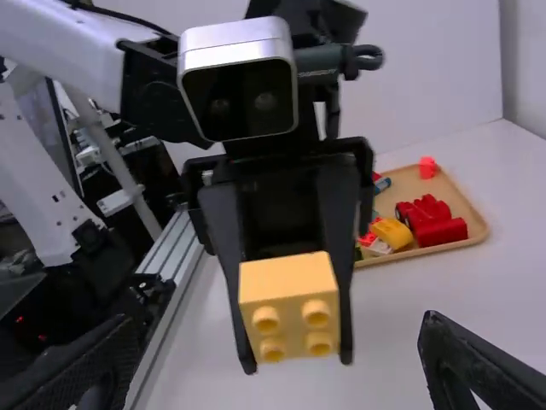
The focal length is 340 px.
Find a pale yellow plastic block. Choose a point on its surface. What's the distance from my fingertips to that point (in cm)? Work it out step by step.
Where the fingertips would meet: pixel (276, 331), depth ≈ 9.5 cm
Pale yellow plastic block: pixel (288, 299), depth ≈ 10.4 cm
Ahead = object depth - fingertip depth = 10.4 - 9.5 = 0.9 cm
Right of the fingertips ≈ 0.4 cm
Down from the fingertips ≈ -0.7 cm
Total distance = sqrt(ahead^2 + right^2 + down^2) = sqrt(0.9^2 + 0.4^2 + (-0.7)^2) = 1.2 cm
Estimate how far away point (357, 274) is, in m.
0.48
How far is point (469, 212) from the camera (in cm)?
50.6
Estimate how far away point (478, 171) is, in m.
0.60
